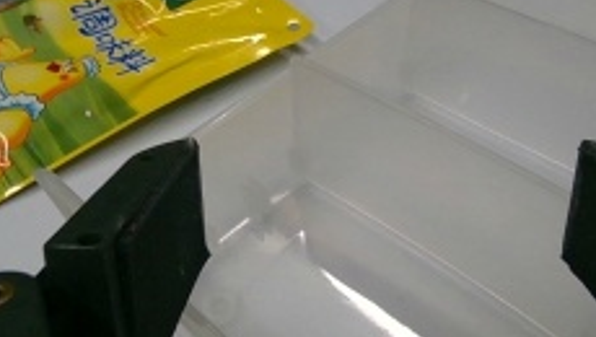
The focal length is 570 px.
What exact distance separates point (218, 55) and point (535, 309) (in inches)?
7.35

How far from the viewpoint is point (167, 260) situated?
8.5 cm

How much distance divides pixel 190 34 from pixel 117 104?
56mm

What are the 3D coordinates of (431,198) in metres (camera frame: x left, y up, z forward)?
(-0.045, -0.010, 0.185)

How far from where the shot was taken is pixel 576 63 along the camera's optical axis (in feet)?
0.645

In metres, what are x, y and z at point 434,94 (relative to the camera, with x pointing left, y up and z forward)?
(-0.064, 0.035, 0.261)

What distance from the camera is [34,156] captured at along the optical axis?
0.250 metres

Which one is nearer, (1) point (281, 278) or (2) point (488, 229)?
(2) point (488, 229)

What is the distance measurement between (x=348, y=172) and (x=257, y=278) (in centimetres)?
5.1

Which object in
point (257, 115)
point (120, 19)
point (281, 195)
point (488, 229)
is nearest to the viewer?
point (488, 229)

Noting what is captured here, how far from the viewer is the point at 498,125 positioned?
24.3cm

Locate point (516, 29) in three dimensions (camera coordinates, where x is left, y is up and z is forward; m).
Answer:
(-0.083, 0.052, 0.206)

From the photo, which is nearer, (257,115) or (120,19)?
(257,115)

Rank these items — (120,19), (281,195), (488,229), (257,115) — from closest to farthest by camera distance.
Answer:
(488,229) → (257,115) → (281,195) → (120,19)

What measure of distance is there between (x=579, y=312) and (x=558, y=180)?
74 millimetres

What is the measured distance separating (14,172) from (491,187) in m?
0.196

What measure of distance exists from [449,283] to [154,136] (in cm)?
14.7

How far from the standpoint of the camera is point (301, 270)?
20.7 cm

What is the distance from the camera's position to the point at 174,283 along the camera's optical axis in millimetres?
89

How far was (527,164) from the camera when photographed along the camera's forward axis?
0.763 ft

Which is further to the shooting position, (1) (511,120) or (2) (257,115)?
(1) (511,120)

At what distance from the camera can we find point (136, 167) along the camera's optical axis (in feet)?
0.297

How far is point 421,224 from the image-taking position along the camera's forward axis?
7.84 inches
